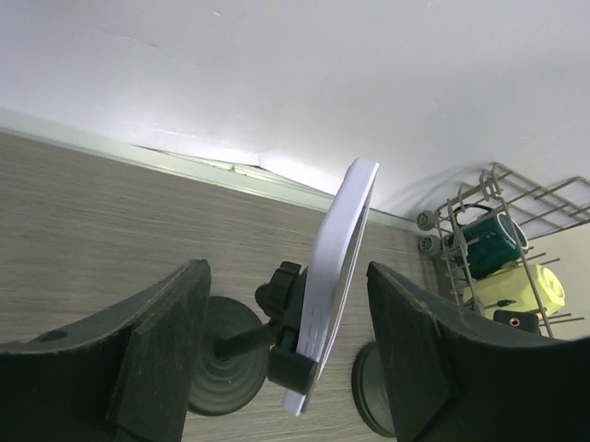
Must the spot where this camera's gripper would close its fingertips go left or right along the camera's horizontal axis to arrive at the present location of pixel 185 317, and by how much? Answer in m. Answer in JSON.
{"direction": "left", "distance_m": 0.031}

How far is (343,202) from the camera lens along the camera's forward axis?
0.471 feet

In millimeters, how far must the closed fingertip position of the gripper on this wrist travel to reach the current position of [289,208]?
344

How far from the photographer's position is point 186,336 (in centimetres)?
11.3

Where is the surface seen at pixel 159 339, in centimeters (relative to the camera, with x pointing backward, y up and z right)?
(-8.9, -2.9, -3.4)

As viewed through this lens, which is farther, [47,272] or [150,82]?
[150,82]

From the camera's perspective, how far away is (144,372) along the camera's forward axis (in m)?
0.08

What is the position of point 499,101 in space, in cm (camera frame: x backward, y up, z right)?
(-42.5, 14.4, 24.1)

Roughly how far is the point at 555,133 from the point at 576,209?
0.951 feet

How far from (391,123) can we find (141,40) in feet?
0.95

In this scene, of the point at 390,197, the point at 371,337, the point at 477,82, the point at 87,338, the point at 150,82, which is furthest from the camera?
the point at 390,197

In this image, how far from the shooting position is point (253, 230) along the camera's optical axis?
445 mm

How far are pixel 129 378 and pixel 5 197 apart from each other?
1.096 feet

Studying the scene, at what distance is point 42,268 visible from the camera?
309mm

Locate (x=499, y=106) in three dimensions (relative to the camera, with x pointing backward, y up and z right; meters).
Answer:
(-0.431, 0.140, 0.245)

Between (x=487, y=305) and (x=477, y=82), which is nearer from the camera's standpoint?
(x=477, y=82)

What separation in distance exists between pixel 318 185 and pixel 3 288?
394mm

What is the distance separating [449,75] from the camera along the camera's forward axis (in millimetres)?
384

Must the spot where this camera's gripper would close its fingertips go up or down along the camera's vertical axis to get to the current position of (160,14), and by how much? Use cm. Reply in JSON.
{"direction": "up", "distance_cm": 19.5}

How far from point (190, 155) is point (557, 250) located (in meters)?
0.65

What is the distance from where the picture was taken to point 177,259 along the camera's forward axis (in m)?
0.38

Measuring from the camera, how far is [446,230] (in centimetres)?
59.5

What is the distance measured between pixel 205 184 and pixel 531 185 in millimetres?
536

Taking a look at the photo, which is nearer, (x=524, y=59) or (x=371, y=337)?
(x=524, y=59)

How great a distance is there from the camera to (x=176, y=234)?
0.39 metres

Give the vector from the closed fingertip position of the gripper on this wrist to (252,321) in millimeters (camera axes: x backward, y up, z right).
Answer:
(-229, -85, -42)

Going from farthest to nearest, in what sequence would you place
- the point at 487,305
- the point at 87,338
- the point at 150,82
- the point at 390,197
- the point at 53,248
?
the point at 390,197
the point at 487,305
the point at 150,82
the point at 53,248
the point at 87,338
